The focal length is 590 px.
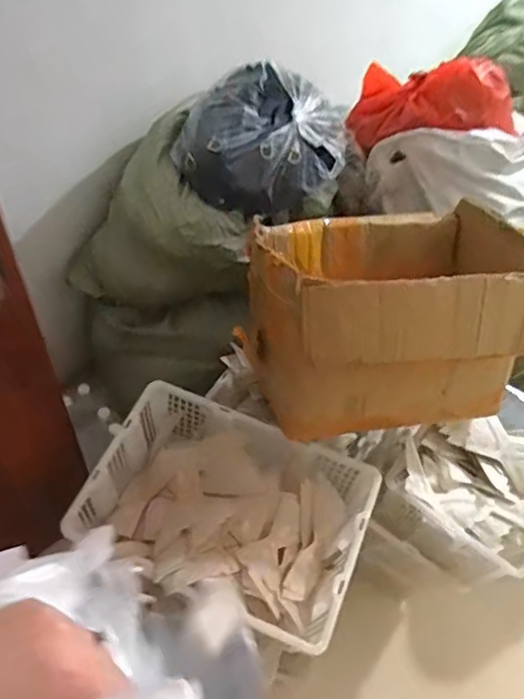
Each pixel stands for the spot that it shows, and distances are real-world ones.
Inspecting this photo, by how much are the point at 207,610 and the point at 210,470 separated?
637 millimetres

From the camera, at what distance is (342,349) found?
97.9 centimetres

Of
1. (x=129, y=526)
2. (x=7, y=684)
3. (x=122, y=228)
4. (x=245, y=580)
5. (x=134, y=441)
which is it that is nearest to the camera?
(x=7, y=684)

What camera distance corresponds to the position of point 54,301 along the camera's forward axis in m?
1.546

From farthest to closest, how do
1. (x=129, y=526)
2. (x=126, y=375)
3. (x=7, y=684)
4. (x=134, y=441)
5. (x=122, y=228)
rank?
(x=126, y=375) → (x=122, y=228) → (x=134, y=441) → (x=129, y=526) → (x=7, y=684)

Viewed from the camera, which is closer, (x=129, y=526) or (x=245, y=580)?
(x=245, y=580)

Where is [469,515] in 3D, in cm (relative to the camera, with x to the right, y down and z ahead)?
(39.2, 31.7, 114.0)

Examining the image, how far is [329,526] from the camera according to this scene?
1084 millimetres

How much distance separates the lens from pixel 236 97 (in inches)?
47.08

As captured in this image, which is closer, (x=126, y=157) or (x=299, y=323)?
(x=299, y=323)

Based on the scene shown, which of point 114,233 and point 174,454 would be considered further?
point 114,233

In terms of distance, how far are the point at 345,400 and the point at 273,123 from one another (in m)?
0.573

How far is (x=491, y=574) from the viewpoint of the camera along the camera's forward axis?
108.3cm

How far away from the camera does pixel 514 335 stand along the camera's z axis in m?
0.989

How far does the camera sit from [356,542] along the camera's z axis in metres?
1.007

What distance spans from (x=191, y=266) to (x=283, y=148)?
0.307 metres

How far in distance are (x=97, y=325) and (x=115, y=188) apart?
0.386 m

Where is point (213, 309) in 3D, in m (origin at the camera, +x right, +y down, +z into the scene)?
(-0.116, -0.091, 1.374)

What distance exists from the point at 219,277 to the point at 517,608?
1122 millimetres

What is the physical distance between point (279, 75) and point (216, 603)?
3.420ft

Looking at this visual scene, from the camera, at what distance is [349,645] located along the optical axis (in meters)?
1.271

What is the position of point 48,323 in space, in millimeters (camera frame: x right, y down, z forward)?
(-584, -71, 1572)

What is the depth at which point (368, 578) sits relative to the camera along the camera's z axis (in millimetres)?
1313
